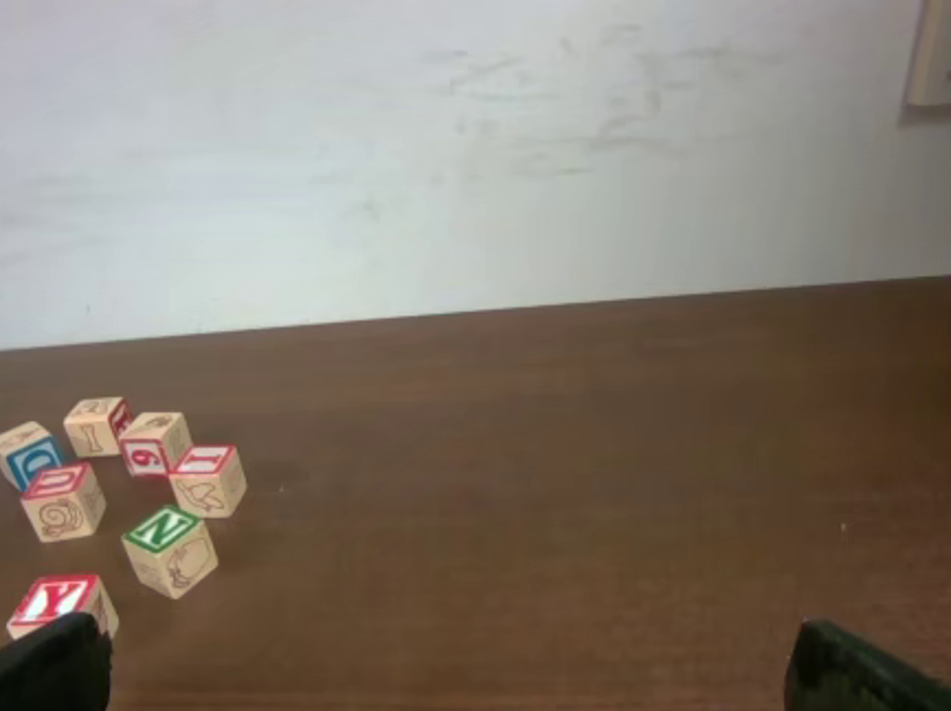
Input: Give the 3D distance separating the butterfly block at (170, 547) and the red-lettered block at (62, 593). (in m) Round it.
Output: 0.05 m
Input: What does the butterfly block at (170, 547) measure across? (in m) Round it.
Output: 0.04 m
